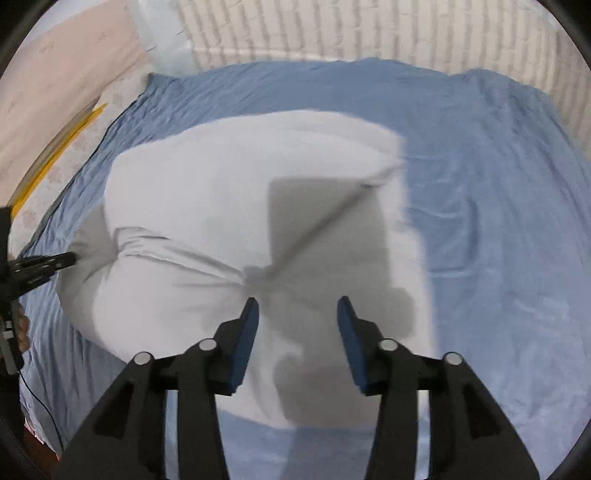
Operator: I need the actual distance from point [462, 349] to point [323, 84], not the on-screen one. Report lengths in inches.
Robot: Roughly 28.0 inches
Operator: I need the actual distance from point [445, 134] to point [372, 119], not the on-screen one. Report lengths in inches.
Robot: Roughly 6.8 inches
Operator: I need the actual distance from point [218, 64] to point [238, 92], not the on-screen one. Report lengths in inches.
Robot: Roughly 19.0 inches
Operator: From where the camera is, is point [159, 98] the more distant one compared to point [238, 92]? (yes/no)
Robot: Yes
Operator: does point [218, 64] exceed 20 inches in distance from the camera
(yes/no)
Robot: Yes
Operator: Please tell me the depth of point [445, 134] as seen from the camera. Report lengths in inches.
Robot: Roughly 14.9 inches
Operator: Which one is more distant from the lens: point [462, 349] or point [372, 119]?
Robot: Point [372, 119]
